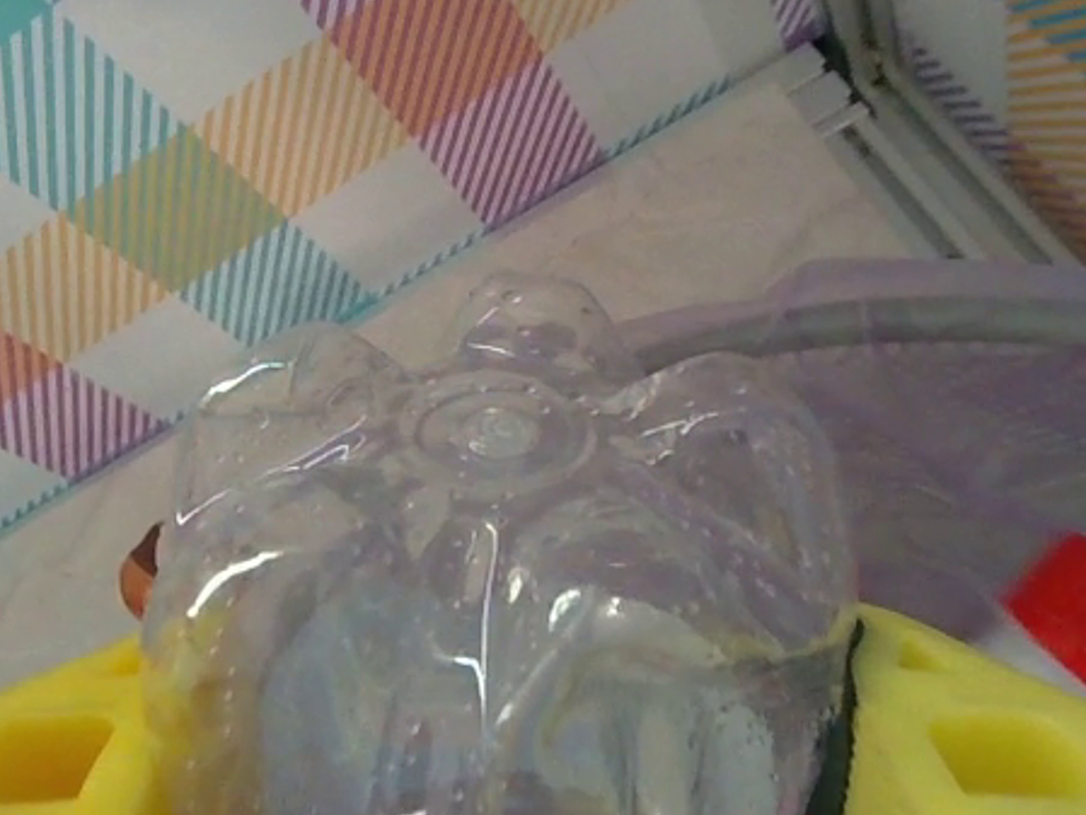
**Question:** How wide is the orange chevron located at 308,126 from the gripper's point of view? [centimeters]
**Answer:** 8.5 centimetres.

